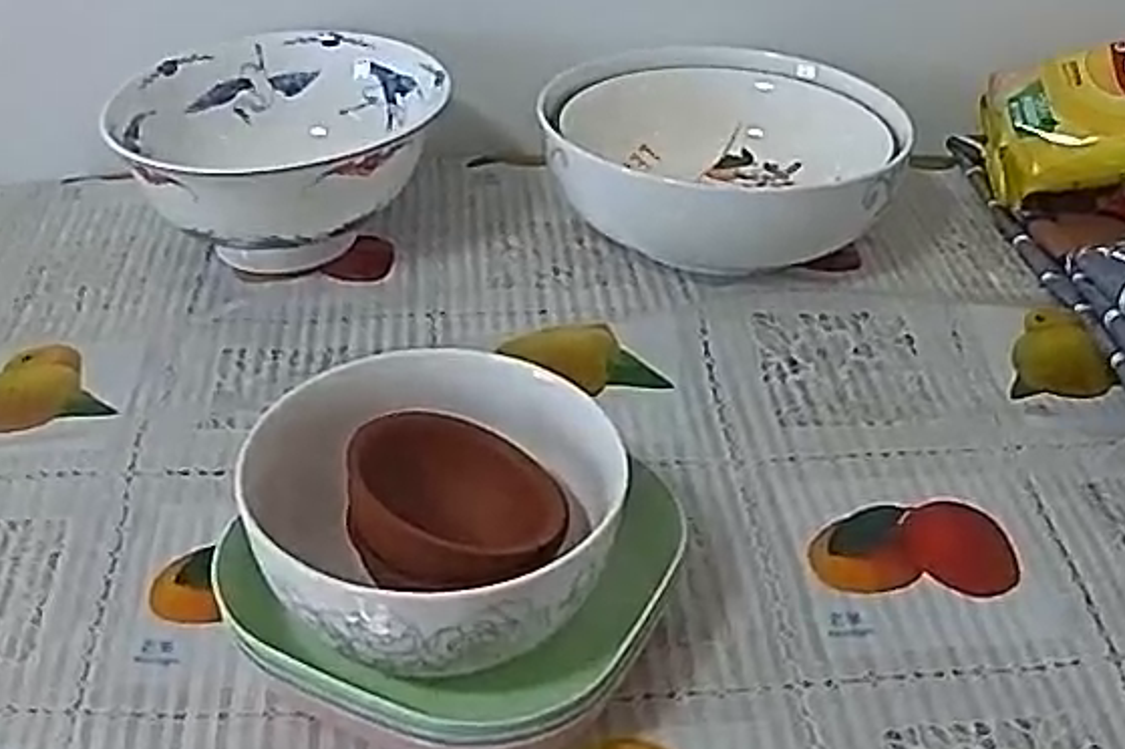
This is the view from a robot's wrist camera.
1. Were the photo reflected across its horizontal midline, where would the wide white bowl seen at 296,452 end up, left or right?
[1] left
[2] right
1
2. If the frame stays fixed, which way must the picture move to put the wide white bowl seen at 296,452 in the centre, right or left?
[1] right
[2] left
1
